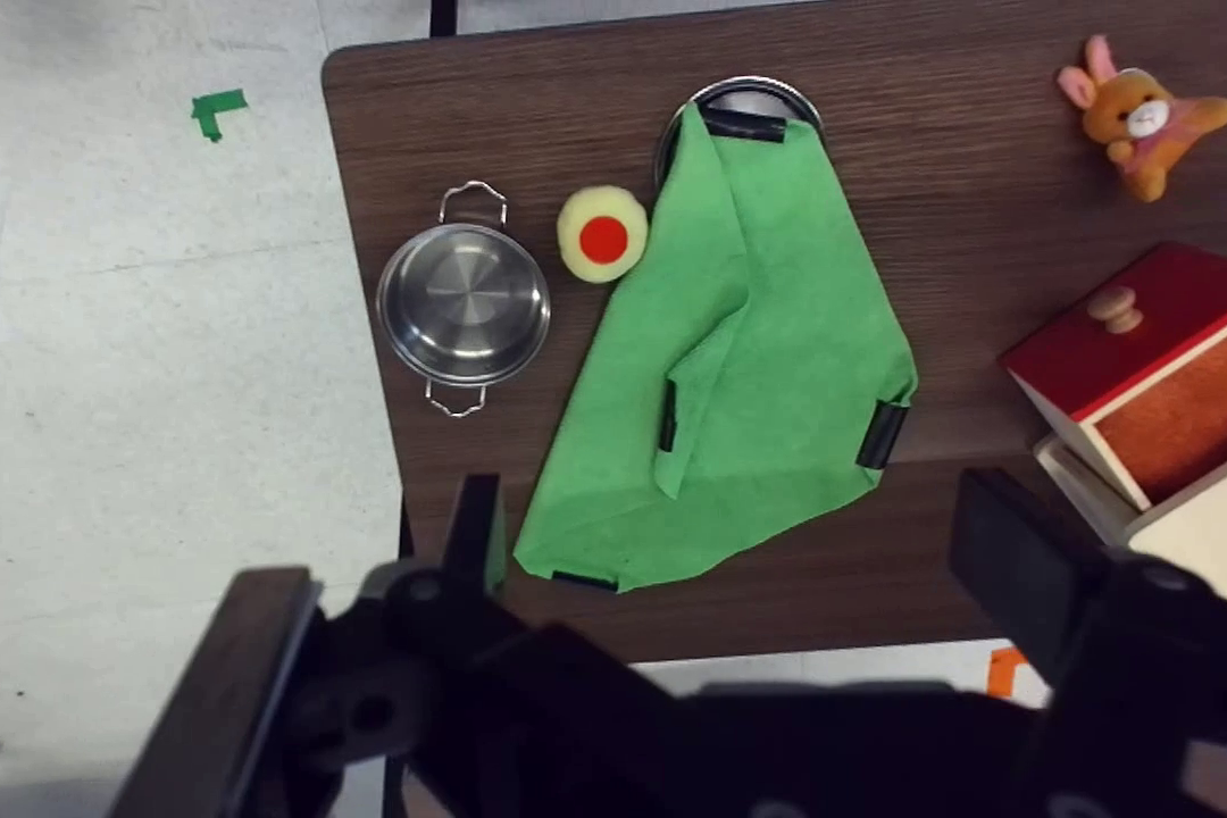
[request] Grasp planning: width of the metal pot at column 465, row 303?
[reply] 4.0 inches
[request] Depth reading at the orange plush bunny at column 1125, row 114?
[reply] 18.2 inches
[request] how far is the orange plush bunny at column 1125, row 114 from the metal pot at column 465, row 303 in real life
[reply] 15.4 inches
